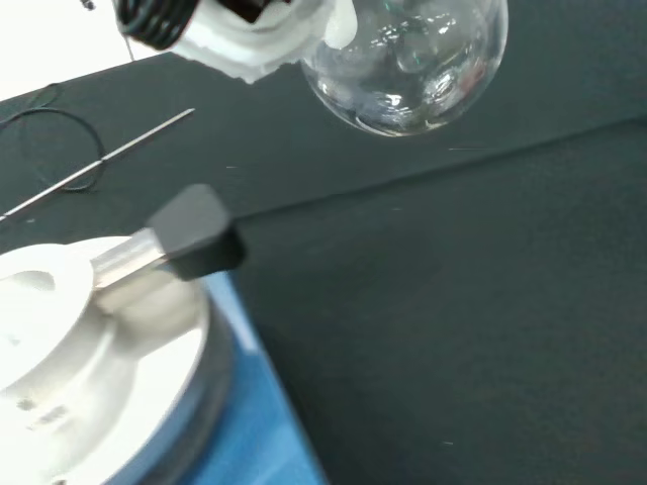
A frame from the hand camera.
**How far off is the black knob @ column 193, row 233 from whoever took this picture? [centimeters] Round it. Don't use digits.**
twenty-four centimetres

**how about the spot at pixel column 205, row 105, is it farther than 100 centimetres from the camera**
no

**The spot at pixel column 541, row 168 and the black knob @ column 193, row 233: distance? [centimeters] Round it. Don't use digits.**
twenty-five centimetres

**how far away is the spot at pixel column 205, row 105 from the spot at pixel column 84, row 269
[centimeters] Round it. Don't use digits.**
thirty-seven centimetres

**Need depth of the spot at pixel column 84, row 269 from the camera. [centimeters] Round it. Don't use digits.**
twenty-four centimetres

